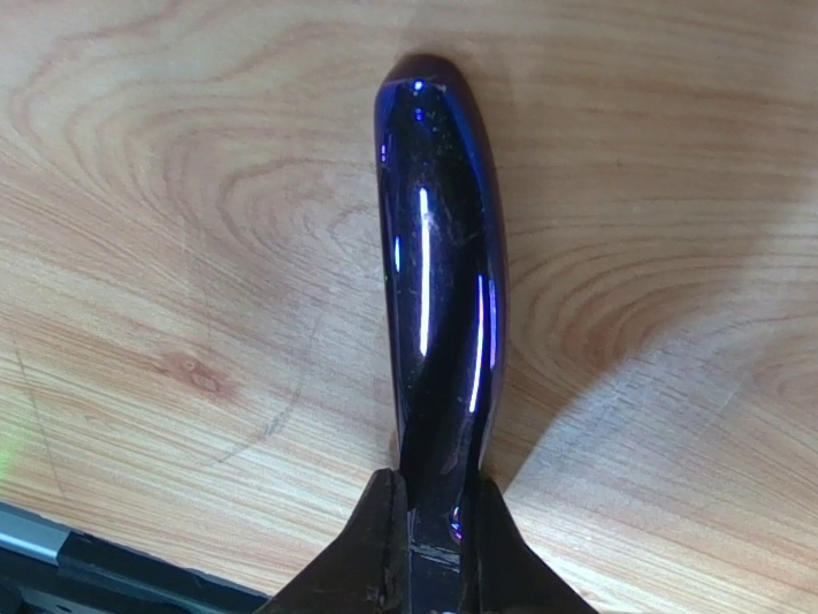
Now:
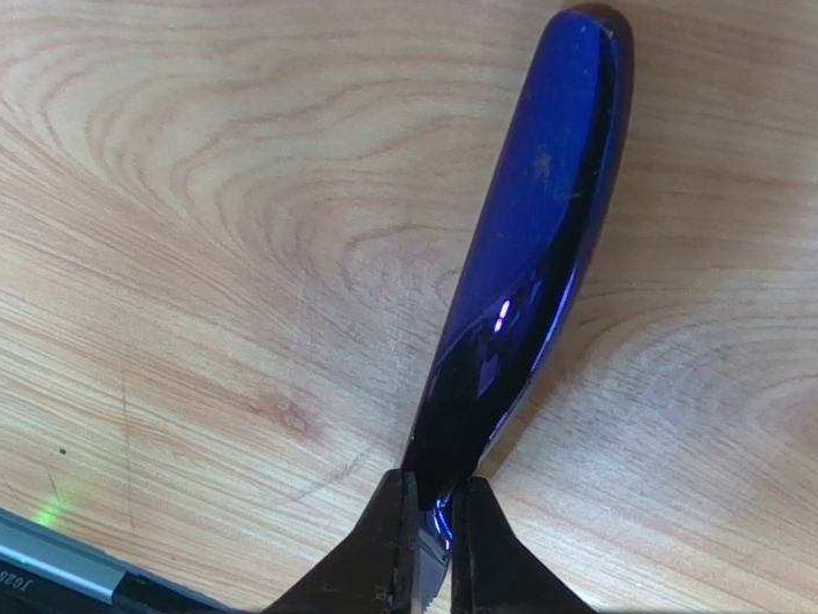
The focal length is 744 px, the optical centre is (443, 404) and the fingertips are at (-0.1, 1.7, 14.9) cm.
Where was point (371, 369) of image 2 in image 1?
[274, 323]
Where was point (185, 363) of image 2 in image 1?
[75, 322]
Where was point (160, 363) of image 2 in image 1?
[48, 323]
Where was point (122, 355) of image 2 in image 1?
[6, 315]
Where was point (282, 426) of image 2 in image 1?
[192, 387]
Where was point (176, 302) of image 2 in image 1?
[49, 256]
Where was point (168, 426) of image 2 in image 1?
[73, 389]
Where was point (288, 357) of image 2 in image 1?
[183, 313]
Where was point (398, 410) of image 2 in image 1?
[312, 367]
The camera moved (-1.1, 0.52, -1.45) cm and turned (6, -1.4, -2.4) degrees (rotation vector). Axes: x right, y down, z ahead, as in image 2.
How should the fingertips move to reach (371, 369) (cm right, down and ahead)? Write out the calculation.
In image 1: (274, 323)
Lens distortion: small
Without the rotation = (274, 323) rotated by (-6, 1.4, 2.4) degrees = (296, 395)
Parallax in x = 296 - 371 = -75 px
Pixels from centre = 296 - 443 = -147 px
Depth = (focal length × move right - pixels from centre × move ahead) / parallax = (744 × (-1.1) - (-147) × (-1.45)) / (-75) = (-818.4 - 213.15) / (-75) = -1031.55 / (-75) = 13.8 cm
Right of the camera = (x - centre x) × depth / focal length = (371 - 443) × 13.8 / 744 = -1.3 cm
Down from the camera = (y - centre y) × depth / focal length = (369 - 404) × 13.8 / 744 = -0.6 cm
From the fingertips = (right, down, depth) - fingertips = (-1.3, -0.6, 13.8) - (-0.1, 1.7, 14.9) = (-1.2, -2.3, -1.1) cm
Is that point where the fingertips would close? no
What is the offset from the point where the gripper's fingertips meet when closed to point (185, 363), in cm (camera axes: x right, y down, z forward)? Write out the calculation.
In image 1: (75, 322)
Lens distortion: small
Without the rotation = (75, 322) rotated by (-6, 1.4, 2.4) degrees = (102, 386)
Parallax in x = 102 - 185 = -83 px
Pixels from centre = 102 - 443 = -341 px
Depth = (focal length × move right - pixels from centre × move ahead) / parallax = (744 × (-1.1) - (-341) × (-1.45)) / (-83) = (-818.4 - 494.45) / (-83) = -1312.85 / (-83) = 15.8 cm
Right of the camera = (x - centre x) × depth / focal length = (185 - 443) × 15.8 / 744 = -5.5 cm
Down from the camera = (y - centre y) × depth / focal length = (363 - 404) × 15.8 / 744 = -0.9 cm
From the fingertips = (right, down, depth) - fingertips = (-5.5, -0.9, 15.8) - (-0.1, 1.7, 14.9) = (-5.4, -2.6, 0.9) cm
Is that point where the fingertips would close? no
